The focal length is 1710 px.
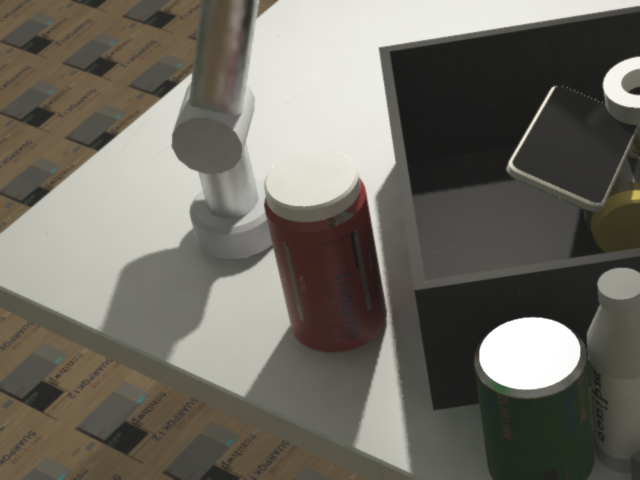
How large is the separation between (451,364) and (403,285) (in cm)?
14.9

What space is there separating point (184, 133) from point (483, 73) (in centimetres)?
26.0

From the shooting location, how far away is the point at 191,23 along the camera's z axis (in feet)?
9.603

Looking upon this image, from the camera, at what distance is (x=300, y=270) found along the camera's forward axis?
1.258 meters

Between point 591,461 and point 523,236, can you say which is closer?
point 591,461

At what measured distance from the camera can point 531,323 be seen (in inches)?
45.24

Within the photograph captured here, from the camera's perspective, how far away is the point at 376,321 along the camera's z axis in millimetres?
1307

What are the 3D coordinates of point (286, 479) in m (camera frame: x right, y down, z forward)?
(-0.041, 0.294, 2.108)

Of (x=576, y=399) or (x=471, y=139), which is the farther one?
(x=471, y=139)

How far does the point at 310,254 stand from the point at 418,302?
0.101m

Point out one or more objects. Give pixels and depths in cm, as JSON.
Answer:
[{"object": "jar", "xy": [325, 250], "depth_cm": 124.1}, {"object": "can", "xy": [535, 401], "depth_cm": 110.6}]

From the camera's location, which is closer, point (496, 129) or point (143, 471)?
point (496, 129)

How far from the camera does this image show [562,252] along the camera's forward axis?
4.455ft

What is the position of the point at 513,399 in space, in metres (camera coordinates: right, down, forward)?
(0.125, 0.103, 1.108)

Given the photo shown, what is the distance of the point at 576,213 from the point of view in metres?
1.391

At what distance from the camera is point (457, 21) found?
163.2cm

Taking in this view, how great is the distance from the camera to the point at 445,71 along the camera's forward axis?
4.644 ft

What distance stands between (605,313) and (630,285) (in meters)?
0.025
